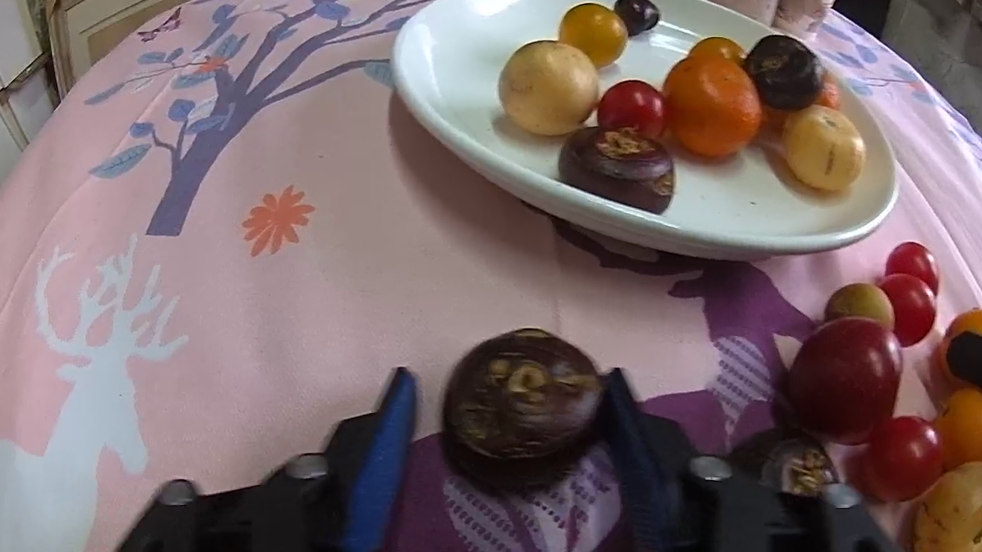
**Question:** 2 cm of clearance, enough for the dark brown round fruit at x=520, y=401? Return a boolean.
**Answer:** false

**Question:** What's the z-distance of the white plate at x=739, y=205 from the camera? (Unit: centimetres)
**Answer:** 17 cm

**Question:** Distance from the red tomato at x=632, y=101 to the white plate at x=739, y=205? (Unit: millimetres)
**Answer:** 60 mm

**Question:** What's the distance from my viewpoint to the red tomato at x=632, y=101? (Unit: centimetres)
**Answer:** 17 cm

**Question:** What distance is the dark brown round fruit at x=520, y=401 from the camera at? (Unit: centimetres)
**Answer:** 10 cm

